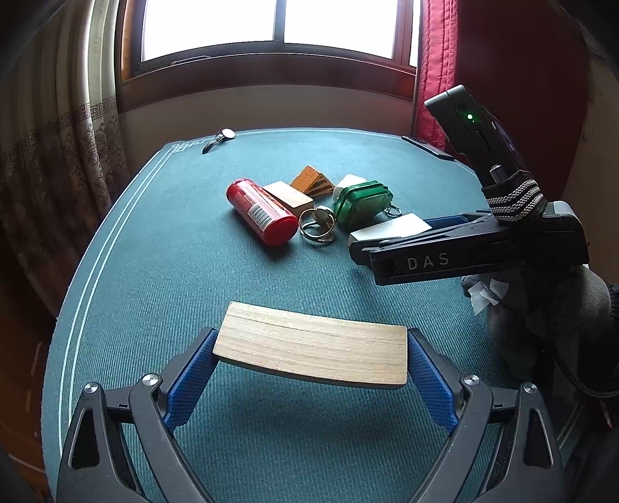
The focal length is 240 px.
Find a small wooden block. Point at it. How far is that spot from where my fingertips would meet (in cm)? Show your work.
Where the fingertips would meet: pixel (309, 324), depth ≈ 13.1 cm
Small wooden block: pixel (310, 182), depth ≈ 25.6 cm
Ahead = object depth - fingertip depth = 25.6 - 13.1 = 12.5 cm
Right of the fingertips ≈ 0.0 cm
Down from the fingertips ≈ -12.4 cm
Total distance = √(ahead² + right² + down²) = √(12.5² + 0.0² + (-12.4)²) = 17.6 cm
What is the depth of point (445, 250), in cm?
11.0
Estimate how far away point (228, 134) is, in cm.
44.5
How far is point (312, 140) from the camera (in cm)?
44.9
